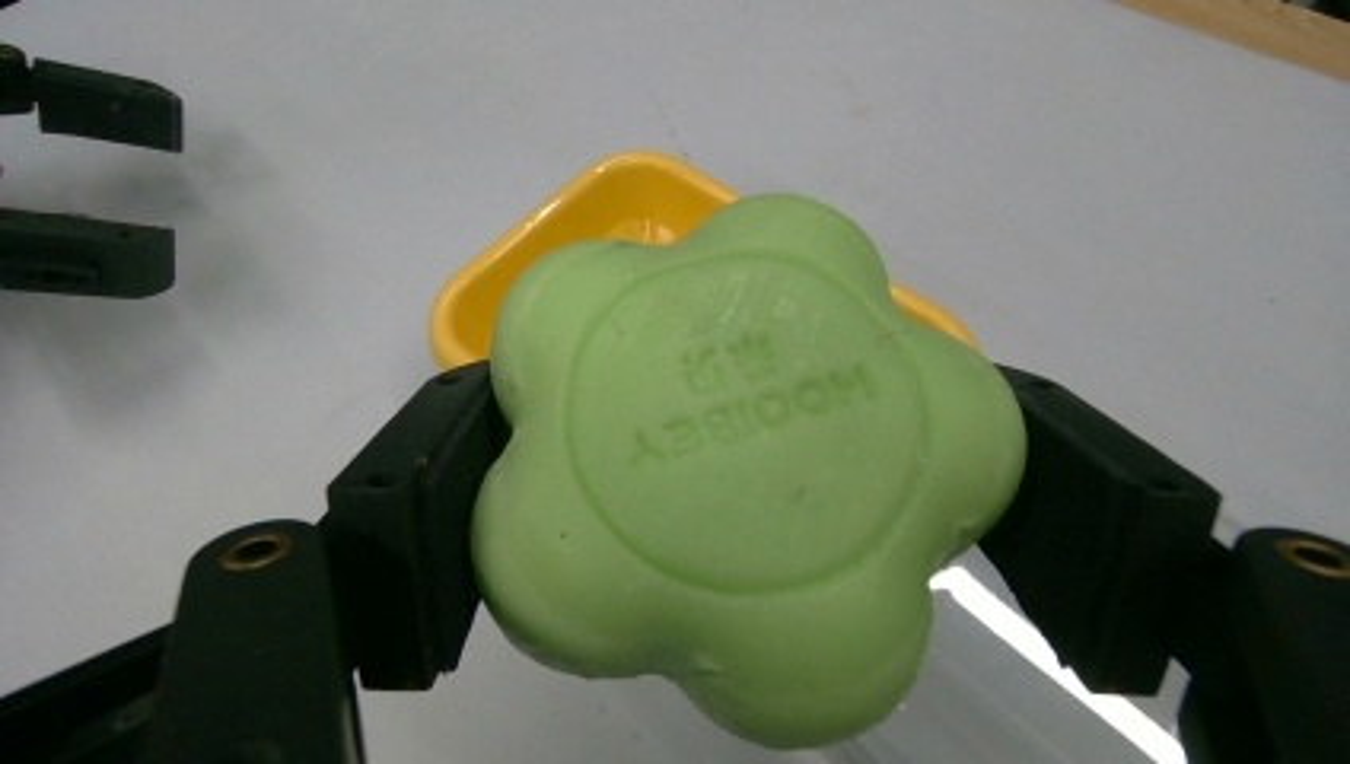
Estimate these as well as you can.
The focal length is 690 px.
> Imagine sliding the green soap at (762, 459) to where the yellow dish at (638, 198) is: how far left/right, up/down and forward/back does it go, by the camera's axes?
left by 0.020 metres / up by 0.064 metres / forward by 0.148 metres
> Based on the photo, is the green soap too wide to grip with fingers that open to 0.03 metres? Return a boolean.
true
